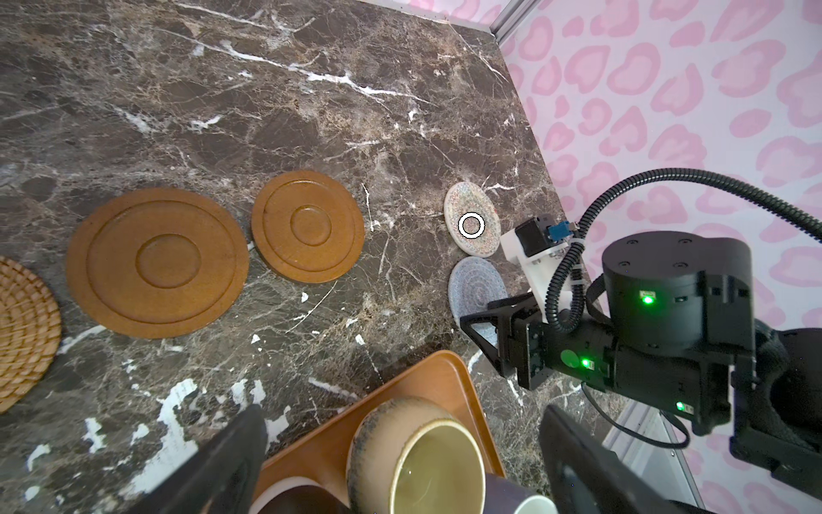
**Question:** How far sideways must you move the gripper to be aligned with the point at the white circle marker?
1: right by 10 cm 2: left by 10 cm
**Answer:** 1: right by 10 cm

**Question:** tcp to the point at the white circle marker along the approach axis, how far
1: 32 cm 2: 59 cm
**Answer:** 1: 32 cm

